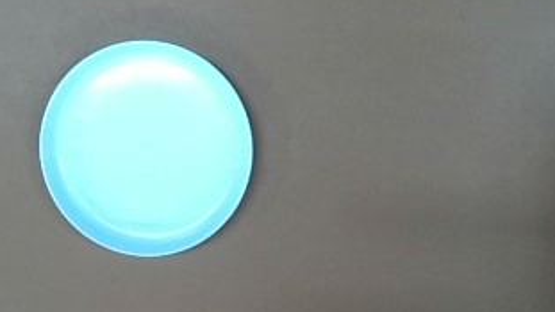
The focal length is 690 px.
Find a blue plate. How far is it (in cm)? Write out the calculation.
Pixel: (147, 148)
Endpoints: (147, 41), (147, 257)
Size in pixels = 257 - 41 = 216 px
Actual size ≈ 18.5 cm
Depth = focal length · actual size / size in pixels = 690 · 18.5 / 216 = 59.1 cm
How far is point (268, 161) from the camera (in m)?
0.608
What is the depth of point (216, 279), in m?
0.631
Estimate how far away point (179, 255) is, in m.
0.629
